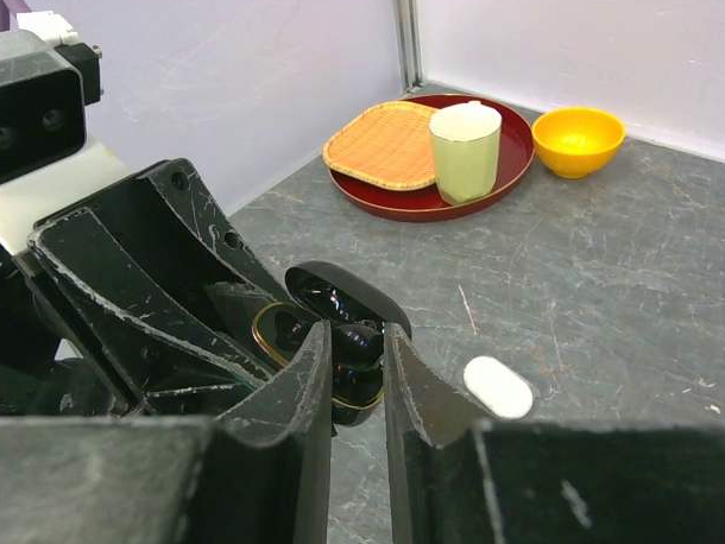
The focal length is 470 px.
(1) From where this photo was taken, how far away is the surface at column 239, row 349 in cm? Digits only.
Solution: 17.2
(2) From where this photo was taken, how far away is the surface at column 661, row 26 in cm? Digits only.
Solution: 58.3
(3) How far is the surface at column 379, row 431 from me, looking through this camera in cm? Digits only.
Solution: 42.4
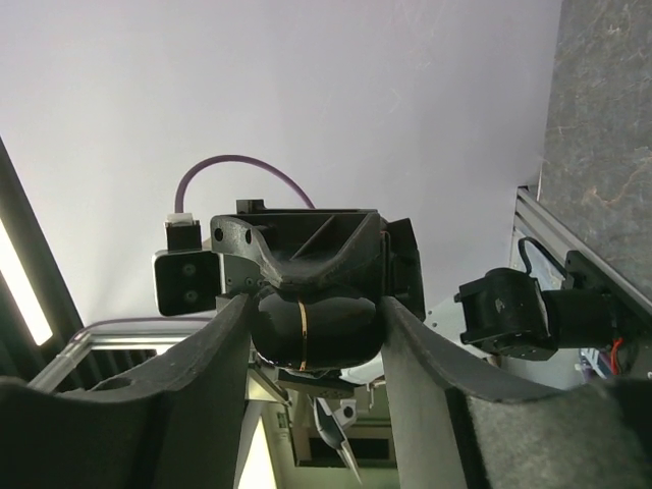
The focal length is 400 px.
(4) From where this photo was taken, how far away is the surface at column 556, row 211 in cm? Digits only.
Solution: 54.2
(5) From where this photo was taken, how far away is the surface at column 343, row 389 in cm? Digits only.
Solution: 54.8
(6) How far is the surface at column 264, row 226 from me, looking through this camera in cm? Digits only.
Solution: 20.9
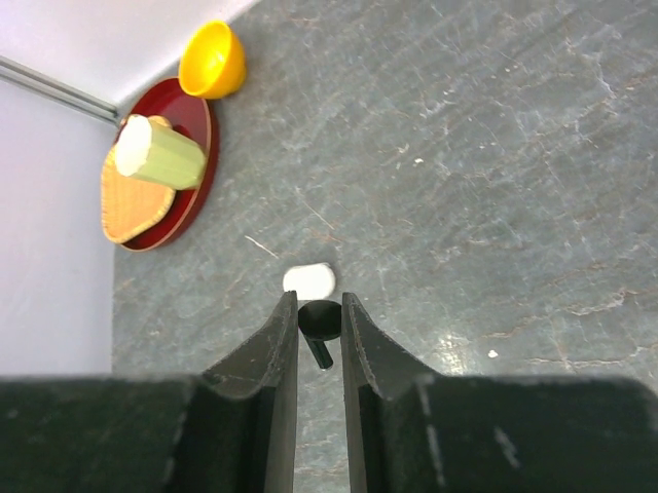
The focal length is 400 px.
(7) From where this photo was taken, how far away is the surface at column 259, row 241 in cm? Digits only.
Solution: 53.5
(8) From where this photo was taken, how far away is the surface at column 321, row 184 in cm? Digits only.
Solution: 49.0
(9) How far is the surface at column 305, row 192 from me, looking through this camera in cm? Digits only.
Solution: 50.2
